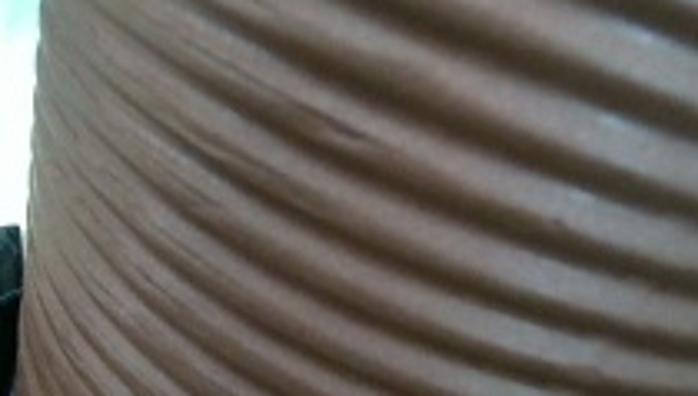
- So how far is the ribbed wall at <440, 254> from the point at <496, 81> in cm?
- It comes to 1.1 centimeters.
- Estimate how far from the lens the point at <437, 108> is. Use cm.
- Roughly 4.5 centimeters from the viewpoint.
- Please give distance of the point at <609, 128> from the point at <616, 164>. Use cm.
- I'd say 0.2 centimeters.
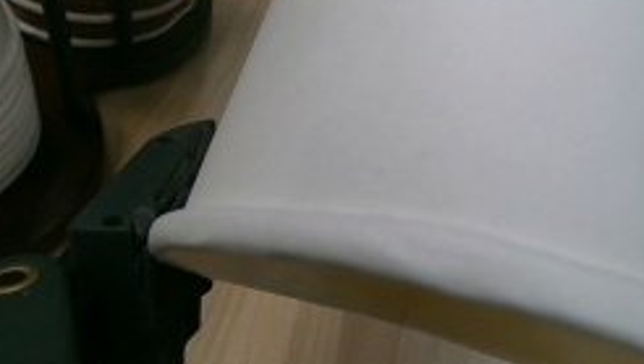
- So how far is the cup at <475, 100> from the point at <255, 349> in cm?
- It comes to 15.9 centimeters.
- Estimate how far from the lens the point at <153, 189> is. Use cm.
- Roughly 7.8 centimeters from the viewpoint.
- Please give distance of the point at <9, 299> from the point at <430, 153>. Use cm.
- I'd say 4.9 centimeters.
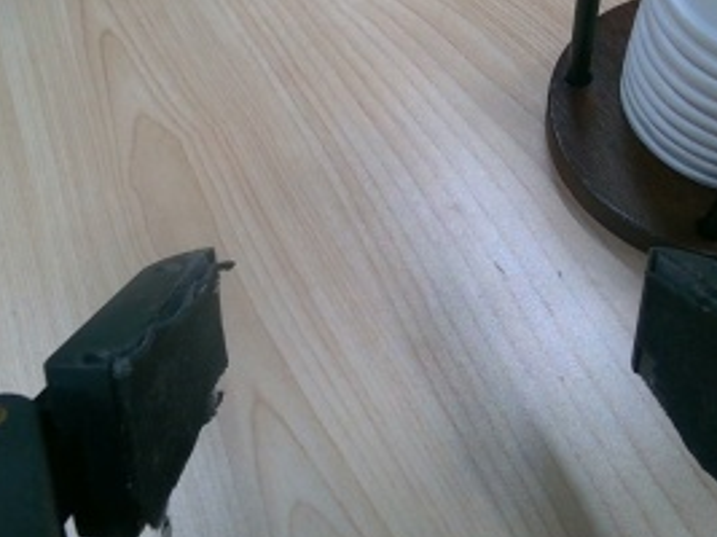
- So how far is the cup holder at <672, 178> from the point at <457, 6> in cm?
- It comes to 11.2 centimeters.
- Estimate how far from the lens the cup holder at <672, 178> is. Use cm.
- Roughly 16.0 centimeters from the viewpoint.
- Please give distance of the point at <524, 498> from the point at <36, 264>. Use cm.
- I'd say 17.4 centimeters.
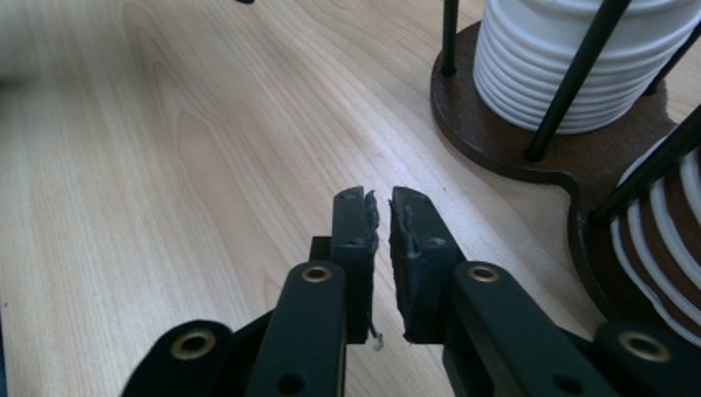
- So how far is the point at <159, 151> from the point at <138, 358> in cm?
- It comes to 11.5 centimeters.
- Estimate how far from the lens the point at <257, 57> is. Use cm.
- Roughly 23.6 centimeters from the viewpoint.
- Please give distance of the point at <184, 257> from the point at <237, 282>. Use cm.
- I'd say 3.3 centimeters.
